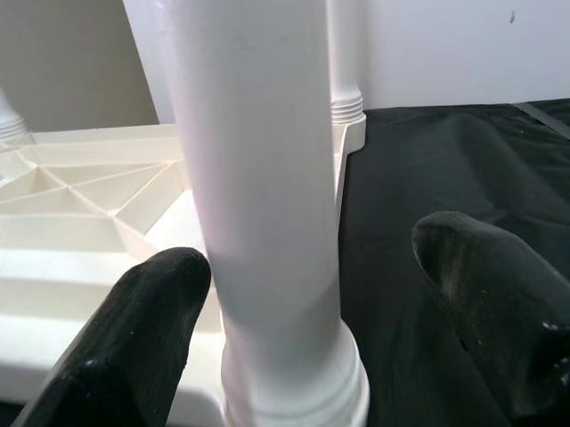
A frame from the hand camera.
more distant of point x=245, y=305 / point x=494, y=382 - Point x=245, y=305
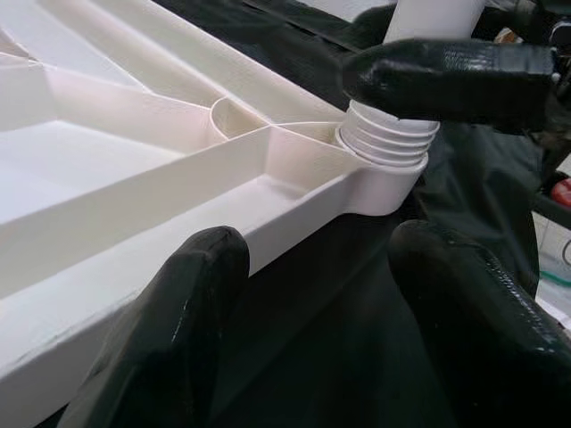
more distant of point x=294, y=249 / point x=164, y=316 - Point x=294, y=249
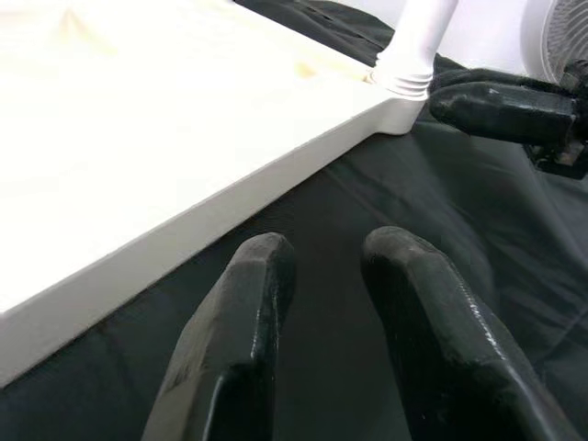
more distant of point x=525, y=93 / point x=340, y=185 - Point x=340, y=185
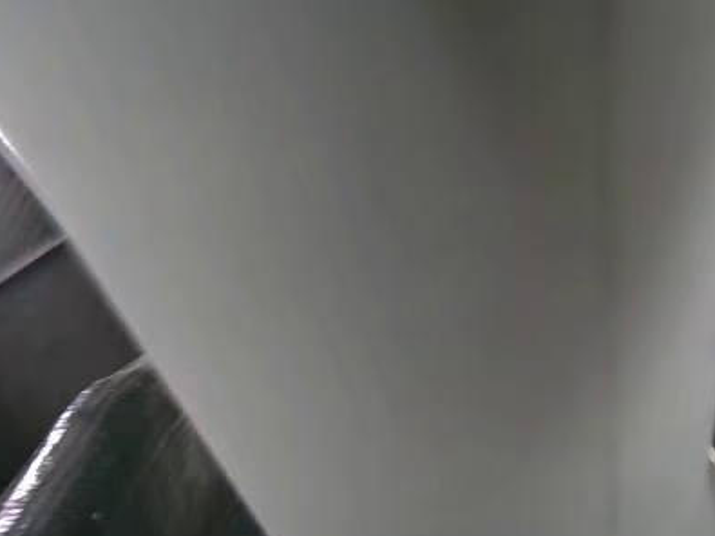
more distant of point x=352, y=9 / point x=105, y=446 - Point x=105, y=446
